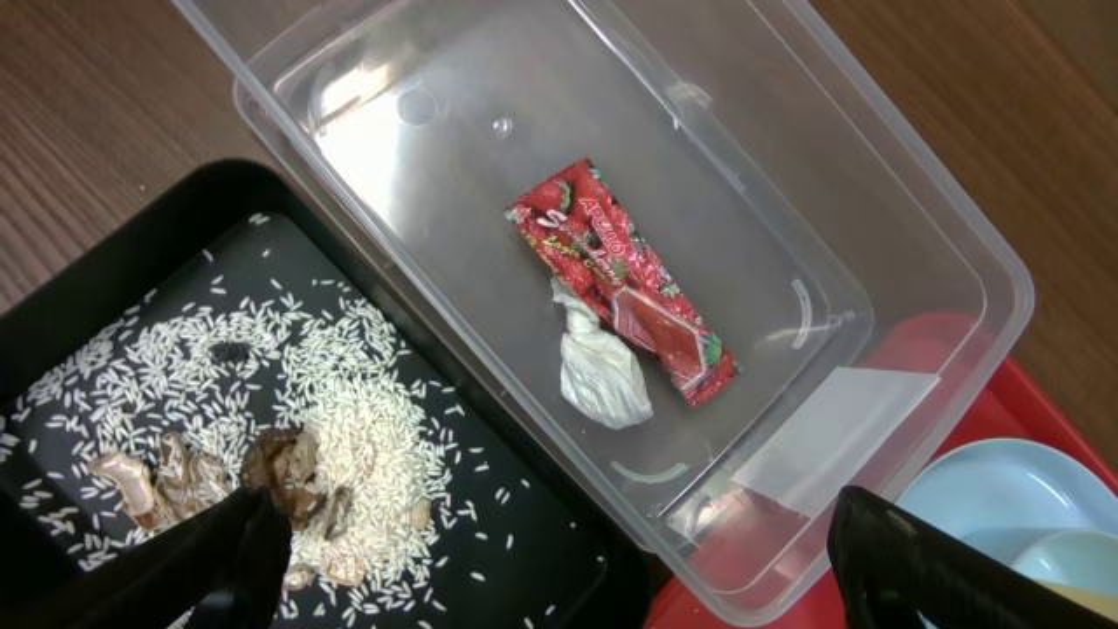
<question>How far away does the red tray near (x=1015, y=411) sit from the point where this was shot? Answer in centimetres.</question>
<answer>About 33.7 cm</answer>
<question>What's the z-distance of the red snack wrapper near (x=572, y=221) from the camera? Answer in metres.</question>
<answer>About 0.281 m</answer>
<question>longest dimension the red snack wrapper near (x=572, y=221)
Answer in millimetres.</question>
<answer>About 134 mm</answer>
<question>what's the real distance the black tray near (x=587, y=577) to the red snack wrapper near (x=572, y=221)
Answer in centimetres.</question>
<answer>About 17.7 cm</answer>
